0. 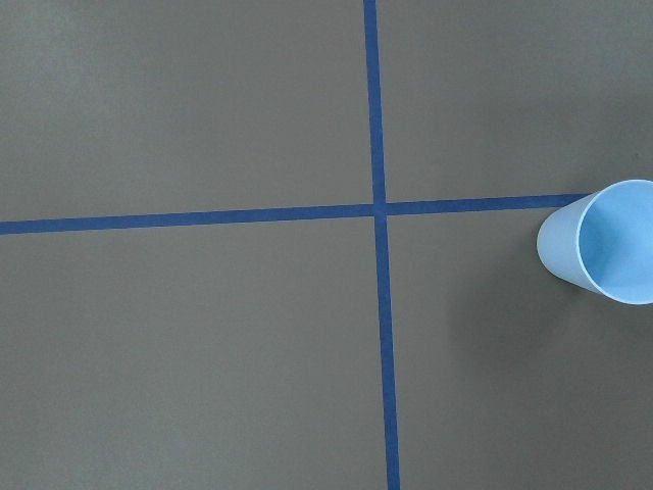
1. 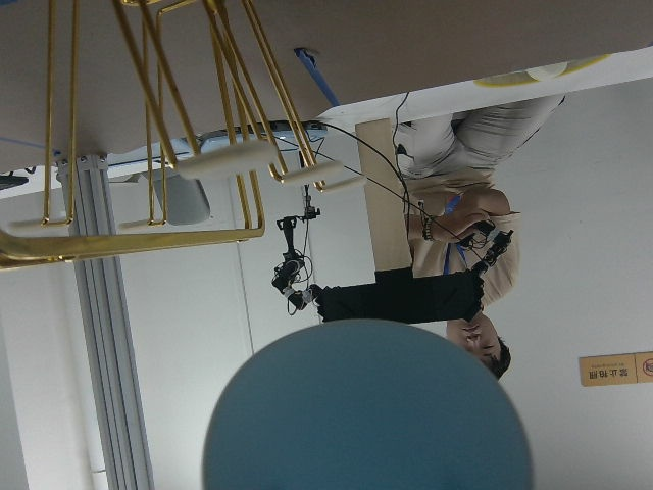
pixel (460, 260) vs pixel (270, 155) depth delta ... 1.555 m.
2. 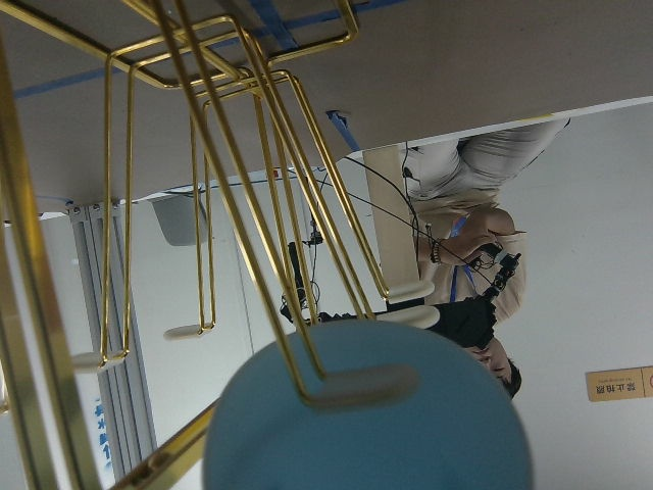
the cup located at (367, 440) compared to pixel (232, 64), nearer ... The cup located at (367, 440).
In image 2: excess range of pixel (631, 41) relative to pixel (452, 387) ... 0.199 m.
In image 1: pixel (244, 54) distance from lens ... 0.434 m.
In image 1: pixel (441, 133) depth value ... 1.440 m.
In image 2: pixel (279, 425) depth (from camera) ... 0.162 m.
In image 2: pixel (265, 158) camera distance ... 0.294 m.
